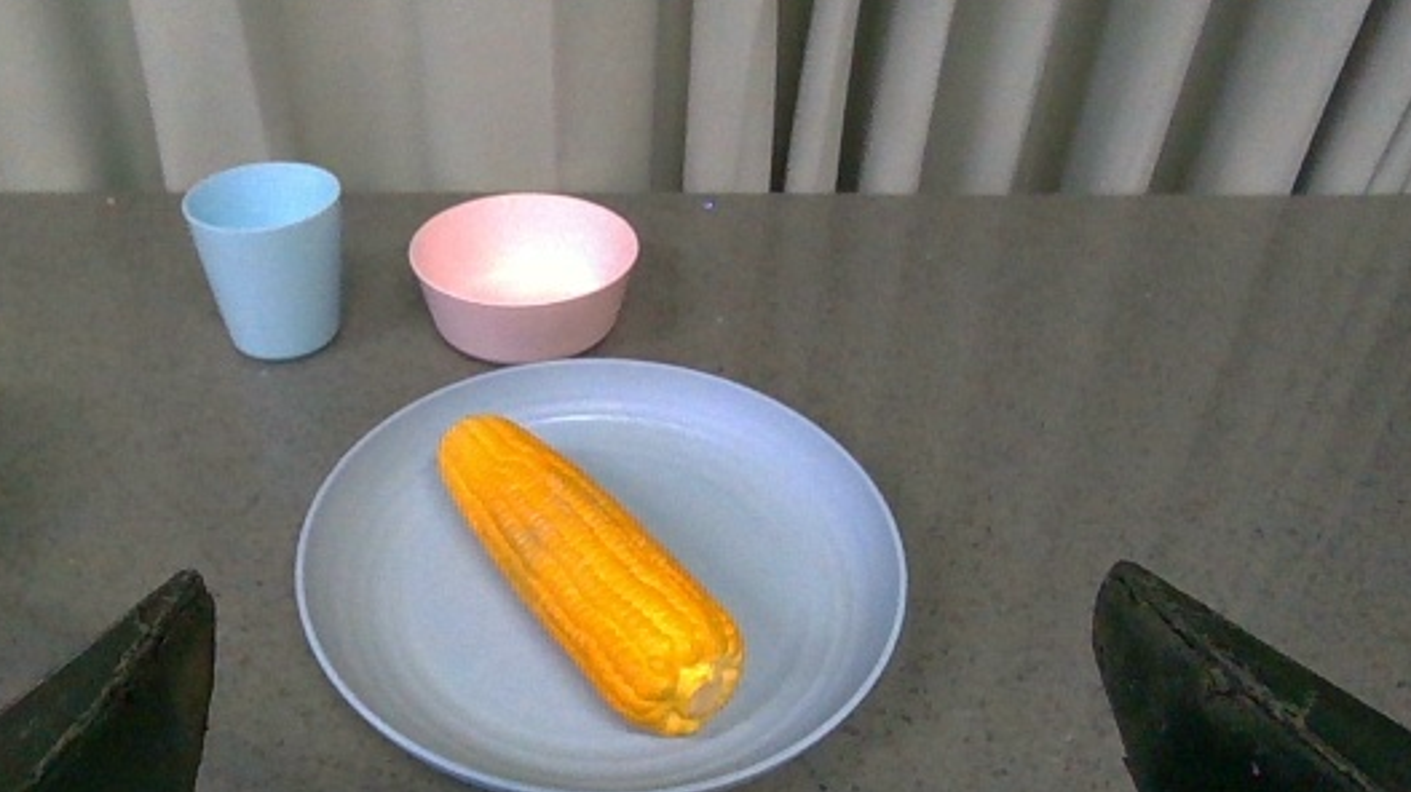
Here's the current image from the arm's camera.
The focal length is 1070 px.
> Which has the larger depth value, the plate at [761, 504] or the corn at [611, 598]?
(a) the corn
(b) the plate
b
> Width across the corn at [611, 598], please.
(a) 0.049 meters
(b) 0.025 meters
a
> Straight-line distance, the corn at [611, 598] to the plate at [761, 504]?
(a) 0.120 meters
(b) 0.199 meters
a
